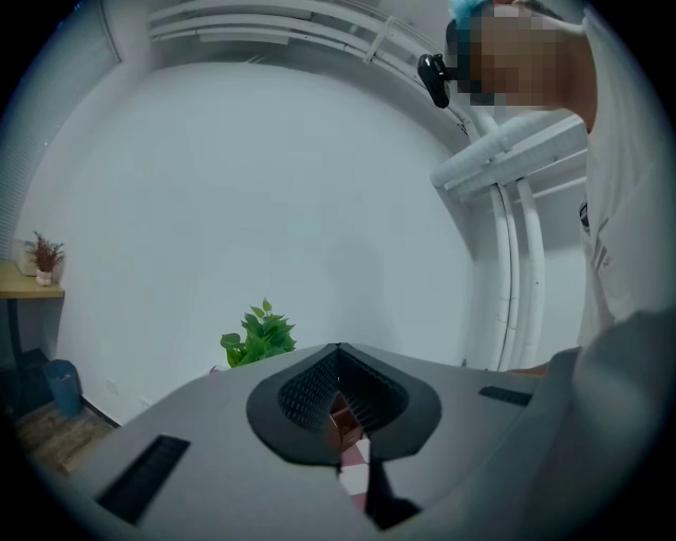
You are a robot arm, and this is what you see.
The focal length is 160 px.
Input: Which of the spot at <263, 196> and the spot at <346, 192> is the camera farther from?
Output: The spot at <346, 192>
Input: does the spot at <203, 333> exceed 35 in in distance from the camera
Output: No
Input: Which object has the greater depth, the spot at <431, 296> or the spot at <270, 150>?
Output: The spot at <431, 296>
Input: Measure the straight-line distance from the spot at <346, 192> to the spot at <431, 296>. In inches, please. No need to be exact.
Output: 28 in
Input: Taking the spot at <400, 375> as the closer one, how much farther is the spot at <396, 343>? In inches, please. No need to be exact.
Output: 26 in
